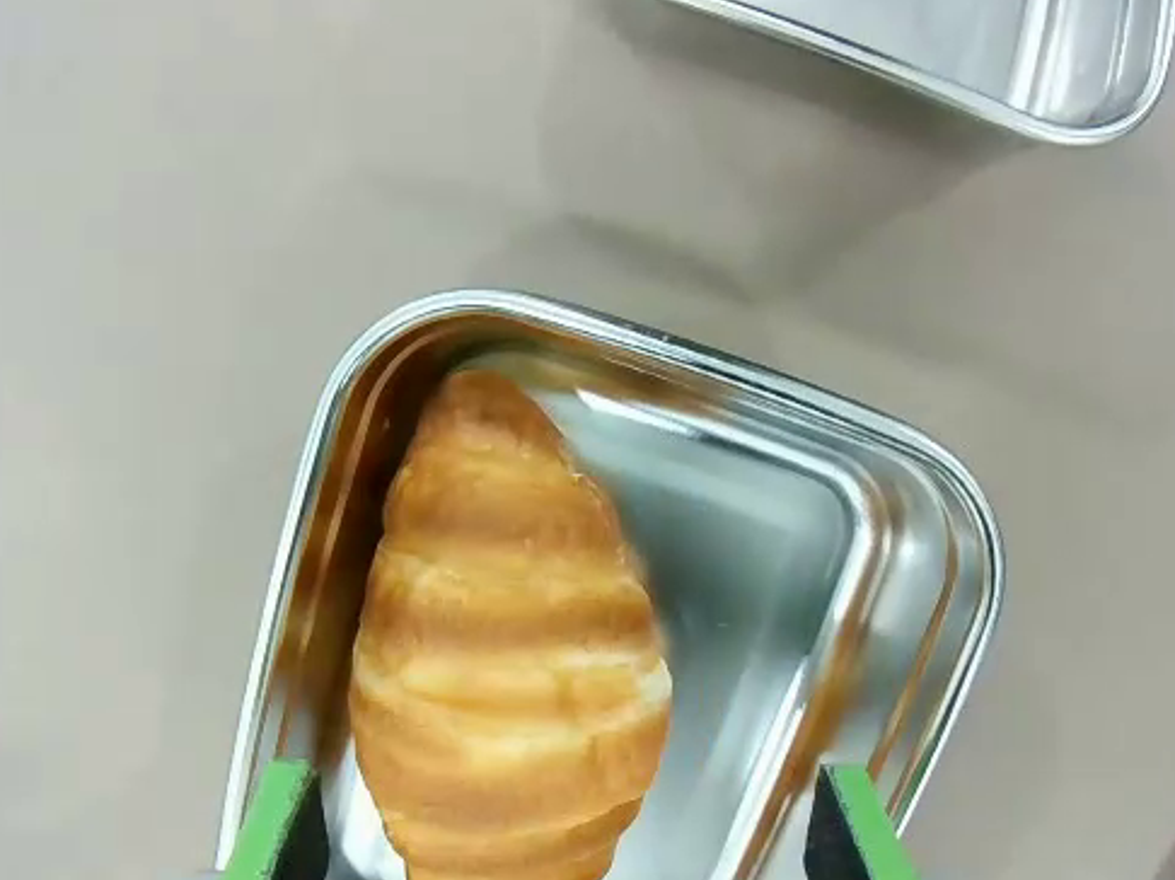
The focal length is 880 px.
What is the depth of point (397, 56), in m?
0.19
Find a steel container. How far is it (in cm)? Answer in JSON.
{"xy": [946, 554], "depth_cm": 16.0}
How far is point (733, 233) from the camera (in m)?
0.19
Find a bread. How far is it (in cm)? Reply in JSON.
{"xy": [508, 675], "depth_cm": 16.8}
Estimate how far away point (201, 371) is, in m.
0.20
